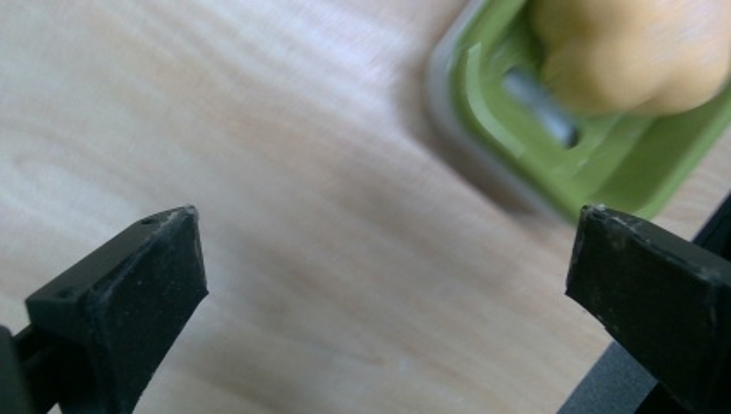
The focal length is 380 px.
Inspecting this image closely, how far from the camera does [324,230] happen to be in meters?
0.149

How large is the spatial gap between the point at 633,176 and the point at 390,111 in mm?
92

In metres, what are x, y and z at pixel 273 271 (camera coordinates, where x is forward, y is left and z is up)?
(0.149, 0.036, -0.026)

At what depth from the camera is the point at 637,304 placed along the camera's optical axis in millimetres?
71

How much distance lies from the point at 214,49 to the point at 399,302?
0.121 meters

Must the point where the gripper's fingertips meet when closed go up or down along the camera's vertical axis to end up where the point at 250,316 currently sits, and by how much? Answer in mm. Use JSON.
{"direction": "down", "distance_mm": 38}

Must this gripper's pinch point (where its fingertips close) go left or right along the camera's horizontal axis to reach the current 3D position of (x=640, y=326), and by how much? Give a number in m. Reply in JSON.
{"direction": "right", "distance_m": 0.043}

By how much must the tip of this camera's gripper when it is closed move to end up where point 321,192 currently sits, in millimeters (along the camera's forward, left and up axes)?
(33, 26, 12)

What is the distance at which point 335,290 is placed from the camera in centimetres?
15.4

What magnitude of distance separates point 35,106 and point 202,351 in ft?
0.348

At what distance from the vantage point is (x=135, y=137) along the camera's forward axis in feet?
0.433

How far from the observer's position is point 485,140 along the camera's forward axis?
11.4 cm

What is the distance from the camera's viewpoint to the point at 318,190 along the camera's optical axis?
0.145 m

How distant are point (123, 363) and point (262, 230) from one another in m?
0.085

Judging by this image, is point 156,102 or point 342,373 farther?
point 342,373

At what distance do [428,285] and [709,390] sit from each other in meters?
0.105

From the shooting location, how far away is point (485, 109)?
0.359ft

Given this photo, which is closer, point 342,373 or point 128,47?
point 128,47

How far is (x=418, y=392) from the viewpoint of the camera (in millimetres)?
170

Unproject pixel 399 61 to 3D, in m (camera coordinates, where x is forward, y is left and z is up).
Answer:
(0.140, -0.013, 0.054)

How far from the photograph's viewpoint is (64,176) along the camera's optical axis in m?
0.131

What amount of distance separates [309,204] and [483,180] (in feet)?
0.234

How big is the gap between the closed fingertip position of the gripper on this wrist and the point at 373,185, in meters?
0.039

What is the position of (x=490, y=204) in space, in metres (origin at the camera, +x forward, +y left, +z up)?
(0.157, -0.052, 0.001)
